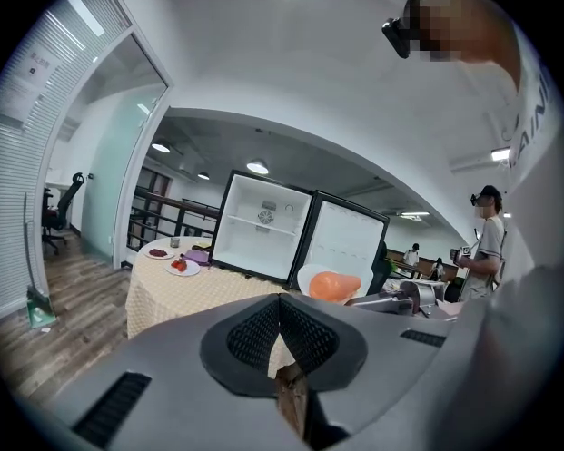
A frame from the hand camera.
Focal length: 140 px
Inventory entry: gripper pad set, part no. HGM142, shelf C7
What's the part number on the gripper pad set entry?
The part number is HGM142.
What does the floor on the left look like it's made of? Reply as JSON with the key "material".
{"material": "wood or wood-look planks"}
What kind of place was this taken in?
An indoor office or workspace
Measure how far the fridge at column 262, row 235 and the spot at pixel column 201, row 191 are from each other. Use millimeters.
~5544 mm
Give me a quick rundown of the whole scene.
A small fridge with a white interior stands open beside a round table with a patterned cloth and plates of red items on it. An orange, rounded object is near the gripper, and a person in a cap and light top stands on the right. There's a doorway with a frosted glass door and an office chair on the left.
